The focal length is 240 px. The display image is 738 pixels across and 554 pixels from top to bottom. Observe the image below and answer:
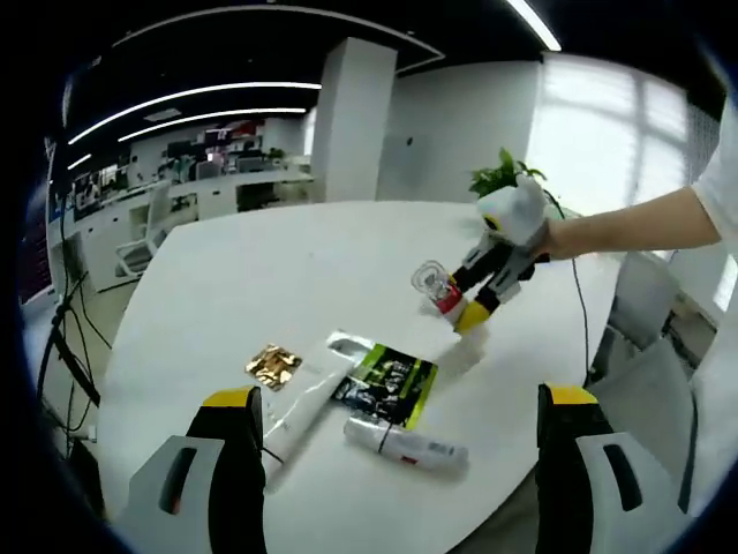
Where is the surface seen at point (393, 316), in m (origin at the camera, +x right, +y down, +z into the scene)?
(0.002, 0.055, 0.409)

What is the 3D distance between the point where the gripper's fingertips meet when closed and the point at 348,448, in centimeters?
14.8

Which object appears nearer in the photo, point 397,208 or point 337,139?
point 397,208

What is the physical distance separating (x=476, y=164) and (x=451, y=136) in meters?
0.49

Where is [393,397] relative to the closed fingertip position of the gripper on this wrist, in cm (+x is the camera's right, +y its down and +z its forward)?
(0.4, 8.3, 14.2)

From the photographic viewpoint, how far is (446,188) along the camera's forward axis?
2.75 metres

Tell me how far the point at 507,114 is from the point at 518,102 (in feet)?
0.66

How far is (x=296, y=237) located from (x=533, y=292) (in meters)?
0.68

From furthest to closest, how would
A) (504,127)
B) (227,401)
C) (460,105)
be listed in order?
1. (460,105)
2. (504,127)
3. (227,401)

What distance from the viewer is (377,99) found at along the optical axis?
7.353ft

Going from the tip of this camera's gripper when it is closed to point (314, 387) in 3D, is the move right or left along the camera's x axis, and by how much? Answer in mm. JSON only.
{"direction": "left", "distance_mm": 82}

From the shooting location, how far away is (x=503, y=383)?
30.0 cm

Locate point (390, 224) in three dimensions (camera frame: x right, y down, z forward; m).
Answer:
(-0.009, -0.221, 0.885)

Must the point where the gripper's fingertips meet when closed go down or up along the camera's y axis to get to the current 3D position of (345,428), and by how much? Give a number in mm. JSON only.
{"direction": "down", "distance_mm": 92}

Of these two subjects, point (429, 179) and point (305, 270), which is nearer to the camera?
point (305, 270)

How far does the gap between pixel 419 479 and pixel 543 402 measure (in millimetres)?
172

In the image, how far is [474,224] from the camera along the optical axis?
1.10 meters

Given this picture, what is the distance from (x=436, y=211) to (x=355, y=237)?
0.63 m

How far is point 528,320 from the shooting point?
0.44 meters

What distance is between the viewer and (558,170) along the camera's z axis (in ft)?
5.57

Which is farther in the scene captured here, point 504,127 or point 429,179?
point 429,179

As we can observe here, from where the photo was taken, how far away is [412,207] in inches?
48.12

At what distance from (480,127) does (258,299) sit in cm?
275.7

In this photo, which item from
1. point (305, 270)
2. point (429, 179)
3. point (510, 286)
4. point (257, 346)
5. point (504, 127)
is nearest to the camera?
point (510, 286)

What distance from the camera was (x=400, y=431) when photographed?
0.21m

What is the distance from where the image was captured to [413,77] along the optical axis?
2.57 meters

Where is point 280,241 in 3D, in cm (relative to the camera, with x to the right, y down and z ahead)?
(-31.8, -12.1, 63.4)
